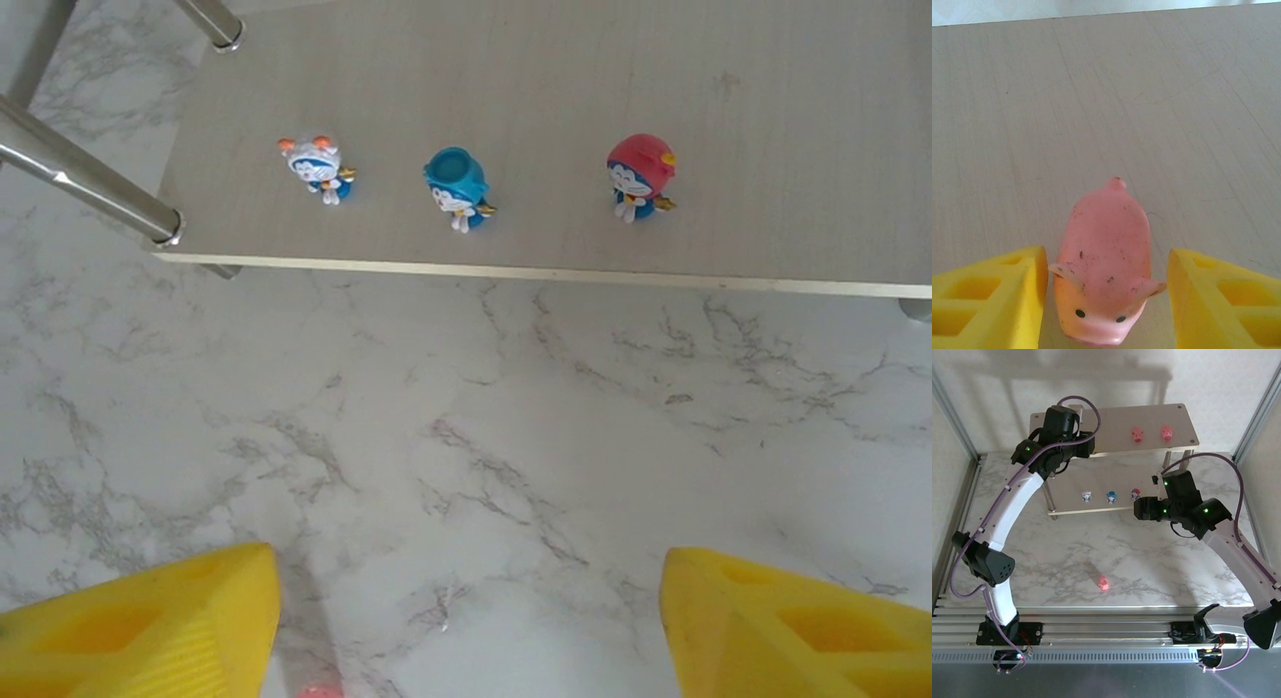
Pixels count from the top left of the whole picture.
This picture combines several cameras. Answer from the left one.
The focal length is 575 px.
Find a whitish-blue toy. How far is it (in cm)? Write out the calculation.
Pixel: (313, 168)
Edge pixels: (297, 139), (347, 193)
Apparent size = √((347 − 297)² + (193 − 139)²) = 74 px
Actual size ≈ 4.5 cm
Distance = focal length × actual size ÷ apparent size = 575 × 4.5 ÷ 74 = 35.0 cm
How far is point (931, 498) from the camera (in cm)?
27.8
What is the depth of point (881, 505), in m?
0.28
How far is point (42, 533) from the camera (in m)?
0.44
